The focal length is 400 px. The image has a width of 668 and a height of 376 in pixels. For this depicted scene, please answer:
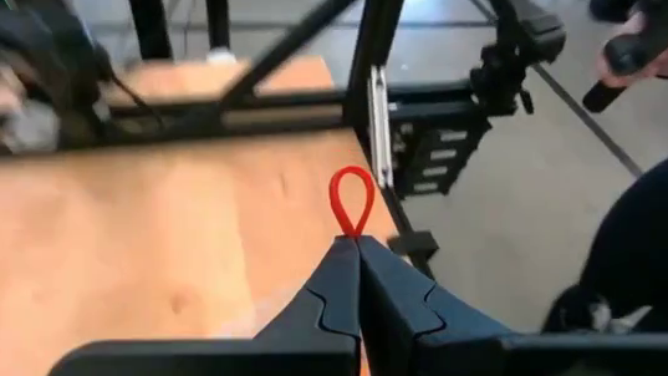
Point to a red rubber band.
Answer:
(350, 203)

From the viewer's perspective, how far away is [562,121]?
2.12 metres

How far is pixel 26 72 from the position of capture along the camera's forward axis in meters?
0.21

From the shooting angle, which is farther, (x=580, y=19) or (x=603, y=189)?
(x=580, y=19)

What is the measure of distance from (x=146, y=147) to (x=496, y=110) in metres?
0.53

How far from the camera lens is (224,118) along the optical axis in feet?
1.81

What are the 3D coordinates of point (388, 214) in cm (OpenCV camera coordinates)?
(6.8, 3.3, 51.1)

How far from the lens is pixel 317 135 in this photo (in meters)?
0.58

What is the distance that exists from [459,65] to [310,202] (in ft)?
6.60

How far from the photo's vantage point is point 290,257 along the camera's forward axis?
1.484 ft

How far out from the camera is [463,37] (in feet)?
8.04

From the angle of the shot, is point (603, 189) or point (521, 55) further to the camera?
point (603, 189)

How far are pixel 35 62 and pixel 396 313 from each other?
0.24m

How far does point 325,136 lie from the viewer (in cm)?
58.6

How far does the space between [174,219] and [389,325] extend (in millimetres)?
432

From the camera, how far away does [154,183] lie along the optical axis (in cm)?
48.5

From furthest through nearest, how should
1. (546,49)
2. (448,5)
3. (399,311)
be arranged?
(448,5), (546,49), (399,311)

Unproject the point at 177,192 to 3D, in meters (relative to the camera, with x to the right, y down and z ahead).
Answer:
(-0.192, 0.005, 0.483)
